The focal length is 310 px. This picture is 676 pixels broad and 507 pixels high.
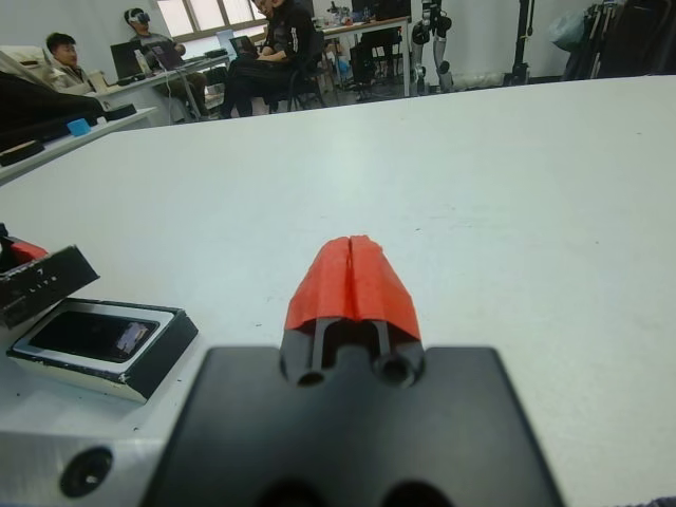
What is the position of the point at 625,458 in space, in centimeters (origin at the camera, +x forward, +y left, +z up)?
(10.8, -9.8, -6.5)

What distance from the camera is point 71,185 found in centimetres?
51.8

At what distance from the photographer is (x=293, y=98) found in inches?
99.38

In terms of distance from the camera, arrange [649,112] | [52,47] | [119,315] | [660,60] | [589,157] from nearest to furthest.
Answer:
1. [119,315]
2. [589,157]
3. [649,112]
4. [660,60]
5. [52,47]

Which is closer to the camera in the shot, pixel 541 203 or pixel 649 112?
pixel 541 203

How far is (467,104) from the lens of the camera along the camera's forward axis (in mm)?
495

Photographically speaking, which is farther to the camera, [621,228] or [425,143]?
[425,143]

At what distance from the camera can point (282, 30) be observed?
251.2 cm

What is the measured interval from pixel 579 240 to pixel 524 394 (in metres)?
0.12

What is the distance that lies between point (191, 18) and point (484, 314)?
4628mm

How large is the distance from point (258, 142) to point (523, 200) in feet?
1.41

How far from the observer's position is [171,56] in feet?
8.70

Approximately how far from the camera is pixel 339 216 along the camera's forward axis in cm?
28.2

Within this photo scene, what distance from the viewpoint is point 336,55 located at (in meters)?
3.16

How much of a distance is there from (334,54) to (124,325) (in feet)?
12.21

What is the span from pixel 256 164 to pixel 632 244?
1.341ft

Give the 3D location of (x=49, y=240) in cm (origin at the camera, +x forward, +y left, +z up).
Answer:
(35.5, 34.3, 3.8)

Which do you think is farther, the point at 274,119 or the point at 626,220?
the point at 274,119

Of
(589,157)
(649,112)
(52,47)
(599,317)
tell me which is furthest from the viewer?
(52,47)

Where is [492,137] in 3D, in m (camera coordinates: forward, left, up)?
(0.365, -0.167, 0.157)

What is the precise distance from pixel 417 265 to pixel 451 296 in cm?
3.6

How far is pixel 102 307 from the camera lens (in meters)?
0.20

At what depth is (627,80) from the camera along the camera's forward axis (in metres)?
0.46
